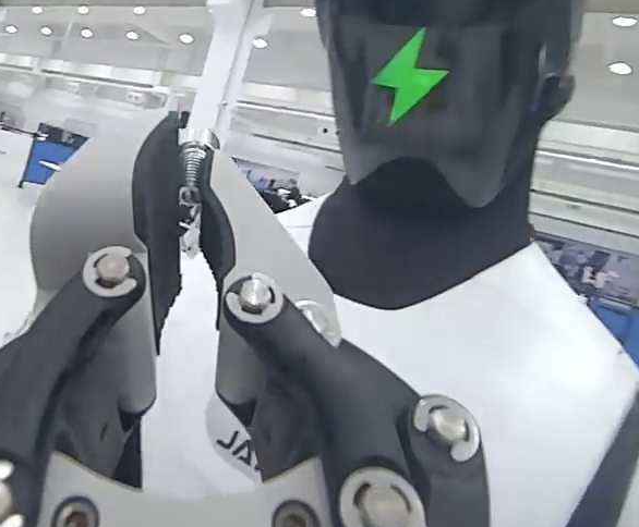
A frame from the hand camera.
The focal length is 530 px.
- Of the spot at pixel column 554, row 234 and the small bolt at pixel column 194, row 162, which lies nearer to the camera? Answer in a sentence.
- The spot at pixel column 554, row 234 and the small bolt at pixel column 194, row 162 differ in depth, and the closer of them is the small bolt at pixel column 194, row 162.
